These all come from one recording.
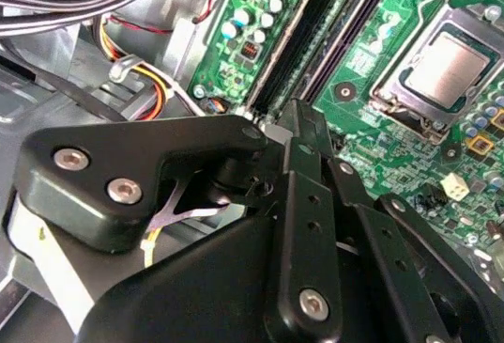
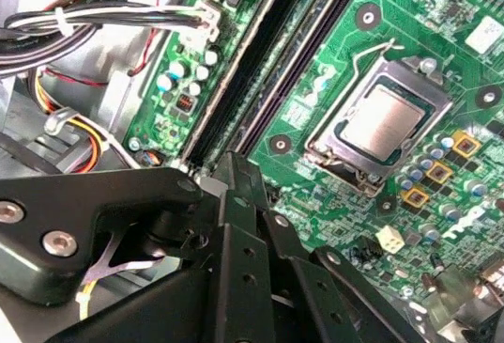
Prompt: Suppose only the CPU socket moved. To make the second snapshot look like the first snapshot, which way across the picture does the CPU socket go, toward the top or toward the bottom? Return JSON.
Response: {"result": "toward the top"}

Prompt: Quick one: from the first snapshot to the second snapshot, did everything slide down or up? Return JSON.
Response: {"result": "down"}

